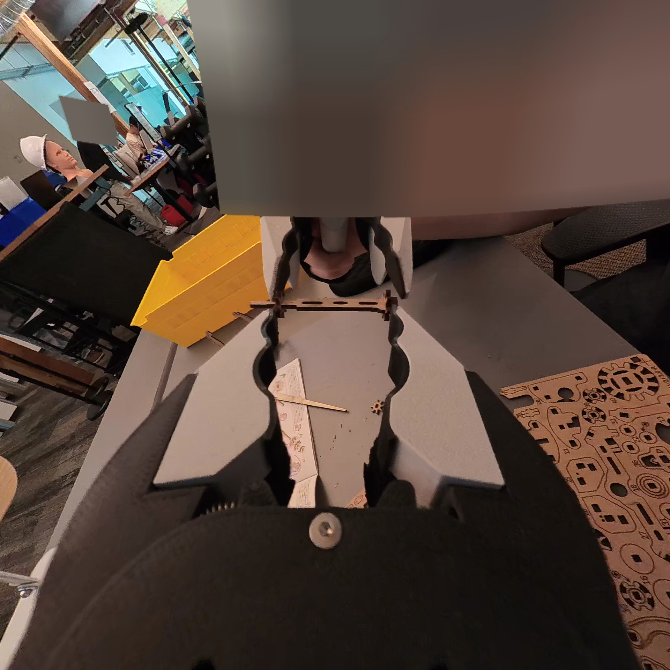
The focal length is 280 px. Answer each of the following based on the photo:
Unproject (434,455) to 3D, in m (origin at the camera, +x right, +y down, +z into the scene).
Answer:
(0.023, 0.028, 0.066)

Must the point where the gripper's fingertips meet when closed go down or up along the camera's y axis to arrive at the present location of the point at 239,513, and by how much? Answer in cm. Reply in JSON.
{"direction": "down", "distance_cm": 4.8}

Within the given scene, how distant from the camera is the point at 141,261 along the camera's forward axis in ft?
3.42

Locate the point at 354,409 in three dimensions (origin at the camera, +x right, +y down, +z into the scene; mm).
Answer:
(20, 80, 301)

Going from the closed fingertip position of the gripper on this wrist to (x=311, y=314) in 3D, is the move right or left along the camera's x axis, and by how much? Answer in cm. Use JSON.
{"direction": "left", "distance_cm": 3.5}

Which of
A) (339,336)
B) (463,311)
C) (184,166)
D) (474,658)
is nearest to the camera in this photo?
(474,658)

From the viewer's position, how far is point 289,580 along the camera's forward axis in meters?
0.04

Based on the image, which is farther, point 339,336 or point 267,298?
point 267,298

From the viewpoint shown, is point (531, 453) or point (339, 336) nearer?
point (531, 453)

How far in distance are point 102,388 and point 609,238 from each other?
305.1 centimetres

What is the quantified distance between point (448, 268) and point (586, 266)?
0.98 m

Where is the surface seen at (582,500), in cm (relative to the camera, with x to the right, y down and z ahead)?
(15.9, 10.6, 18.1)

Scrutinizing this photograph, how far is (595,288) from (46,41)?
23.018 ft

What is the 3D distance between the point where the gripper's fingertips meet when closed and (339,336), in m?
0.22

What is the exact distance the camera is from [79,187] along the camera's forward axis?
1.92 metres

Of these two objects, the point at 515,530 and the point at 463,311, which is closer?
the point at 515,530

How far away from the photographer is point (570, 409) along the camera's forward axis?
21.0 centimetres

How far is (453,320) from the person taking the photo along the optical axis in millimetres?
304

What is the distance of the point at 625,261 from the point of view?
3.119 ft

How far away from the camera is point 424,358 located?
0.10m

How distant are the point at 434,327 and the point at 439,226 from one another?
12.0 centimetres

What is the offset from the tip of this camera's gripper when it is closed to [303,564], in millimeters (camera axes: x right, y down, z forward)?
(-5, 52, -107)

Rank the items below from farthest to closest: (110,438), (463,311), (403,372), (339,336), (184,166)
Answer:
(184,166) > (110,438) > (339,336) > (463,311) > (403,372)

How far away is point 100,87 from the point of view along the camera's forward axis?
486.3cm

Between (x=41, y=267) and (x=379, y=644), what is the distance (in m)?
1.14

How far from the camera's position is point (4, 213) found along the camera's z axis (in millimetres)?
1660
